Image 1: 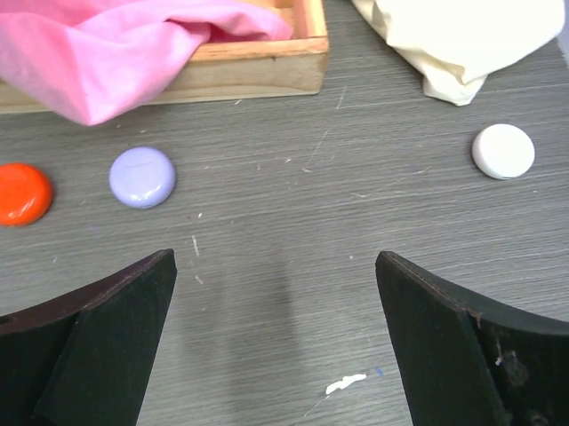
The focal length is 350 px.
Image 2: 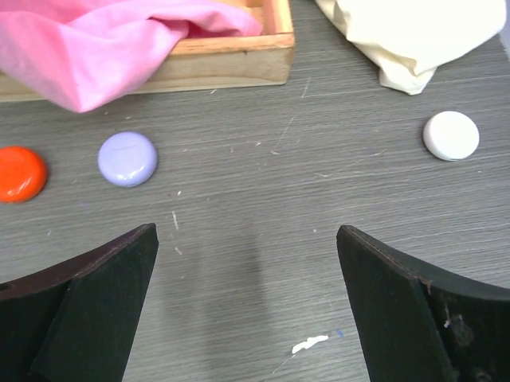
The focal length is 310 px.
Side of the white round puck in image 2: right.
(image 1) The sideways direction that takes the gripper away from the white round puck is left.
